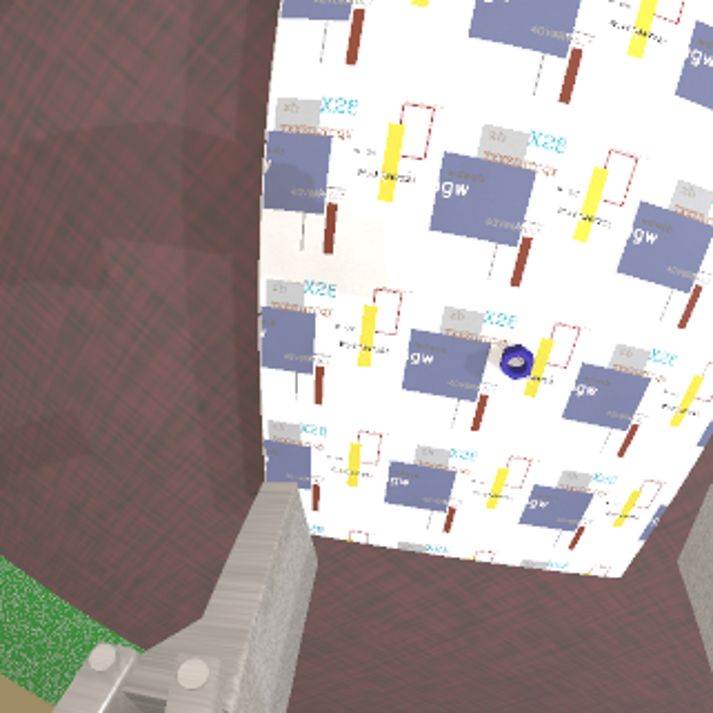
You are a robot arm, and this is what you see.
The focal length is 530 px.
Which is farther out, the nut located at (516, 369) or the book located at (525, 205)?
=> nut
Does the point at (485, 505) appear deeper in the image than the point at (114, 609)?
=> no
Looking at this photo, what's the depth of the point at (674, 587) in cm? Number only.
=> 23.0
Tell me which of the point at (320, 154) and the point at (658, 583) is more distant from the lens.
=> point at (658, 583)
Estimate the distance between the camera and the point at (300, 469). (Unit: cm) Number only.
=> 20.6
